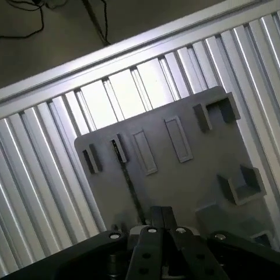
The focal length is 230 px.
From this vantage point, how far off is the grey tray located at (191, 186) in inches? -> 11.6 in
Tell me the distance between the camera and the point at (43, 196). Report lengths in inches. -> 12.1 in
Tell me if the point at (186, 119) is beyond 6 in from the camera. -> yes
How far back from the lens is the point at (86, 96) in inches? -> 12.0 in
Determine whether the point at (231, 178) is positioned farther from the camera than the point at (159, 22). -> no
